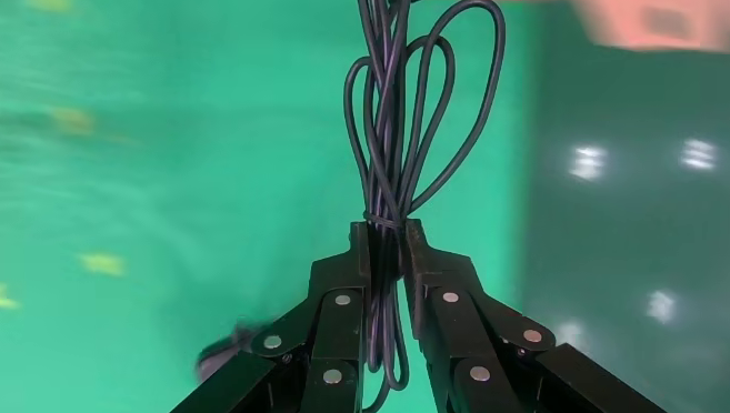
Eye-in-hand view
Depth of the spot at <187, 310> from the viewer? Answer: approx. 11.3 in
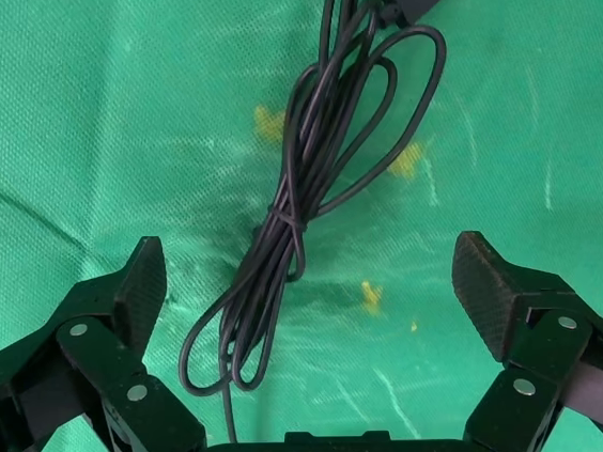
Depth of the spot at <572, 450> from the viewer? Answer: approx. 10.6 in
